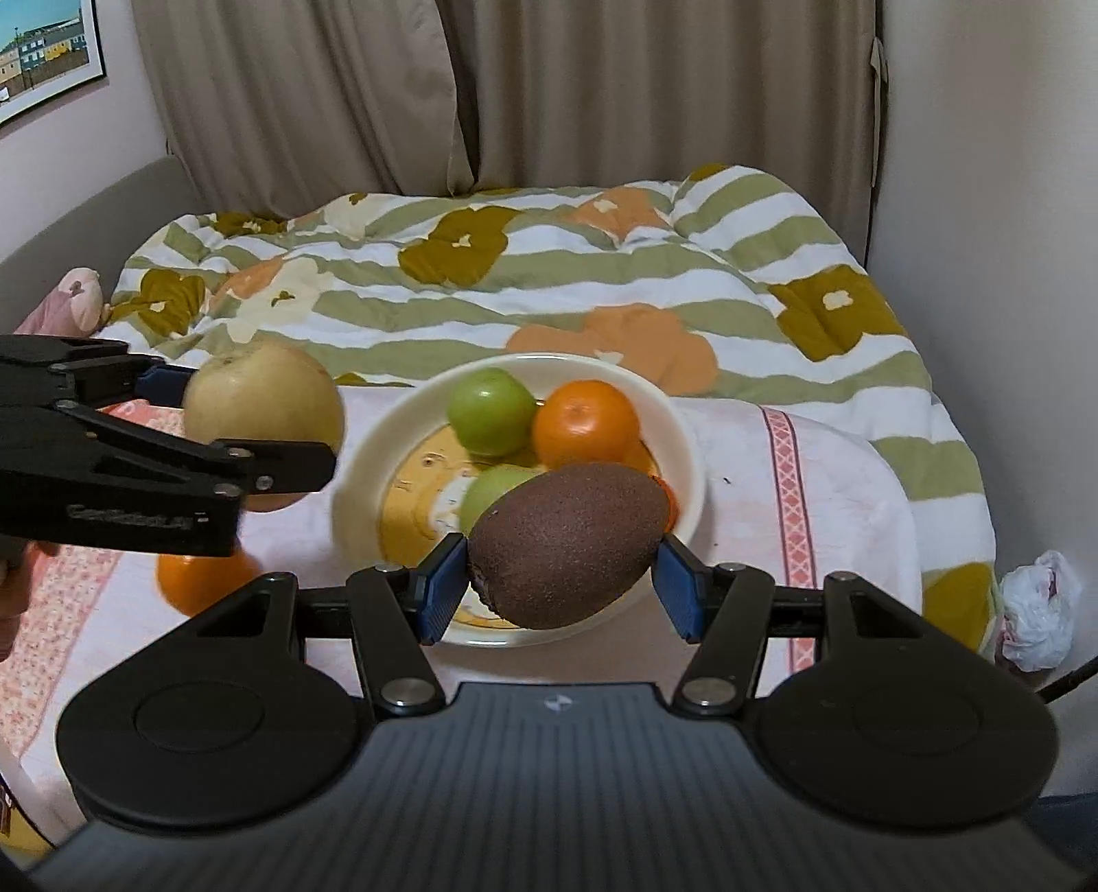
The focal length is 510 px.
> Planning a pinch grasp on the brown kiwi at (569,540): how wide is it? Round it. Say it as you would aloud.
four centimetres
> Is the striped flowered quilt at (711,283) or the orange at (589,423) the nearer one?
the orange
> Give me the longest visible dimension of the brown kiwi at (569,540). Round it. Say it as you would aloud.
six centimetres
